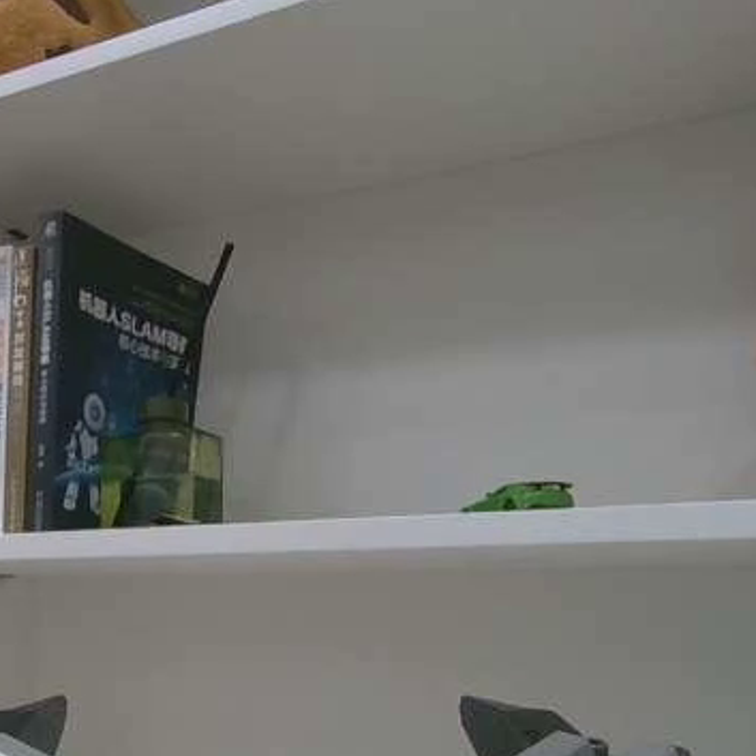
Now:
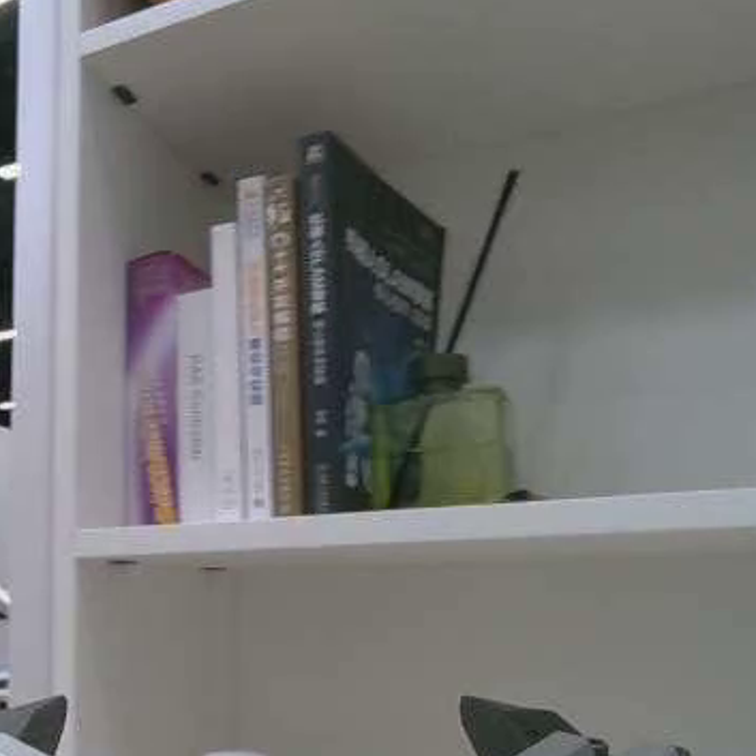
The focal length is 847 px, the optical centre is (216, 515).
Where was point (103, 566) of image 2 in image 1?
out of view
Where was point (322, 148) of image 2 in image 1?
[56, 225]
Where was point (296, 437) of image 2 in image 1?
[23, 467]
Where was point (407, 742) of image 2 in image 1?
[162, 730]
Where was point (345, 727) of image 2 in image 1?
[114, 717]
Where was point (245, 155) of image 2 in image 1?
[40, 216]
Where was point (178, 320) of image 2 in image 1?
out of view
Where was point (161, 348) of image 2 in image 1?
out of view
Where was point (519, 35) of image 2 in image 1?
[228, 132]
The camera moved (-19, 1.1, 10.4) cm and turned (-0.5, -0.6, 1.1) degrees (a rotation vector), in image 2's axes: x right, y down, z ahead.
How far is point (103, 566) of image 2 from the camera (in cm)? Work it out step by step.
Match in image 1: out of view, so can't triangulate
Depth ≈ 57.3 cm
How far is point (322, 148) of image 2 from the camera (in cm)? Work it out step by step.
Match in image 1: (56, 225)
Lens distortion: small
Without the rotation = (56, 225) rotated by (0.5, 0.6, -1.1) degrees = (59, 220)
Shift in x = 59 - 322 = -263 px
Pixels from centre = 59 - 216 = -157 px
Depth = (focal length * move right - pixels from centre * move ahead) / shift = (847 * (-19) - (-157) * 10.4) / (-263) = (-16093 - (-1632.8)) / (-263) = -14460.2 / (-263) = 55.0 cm
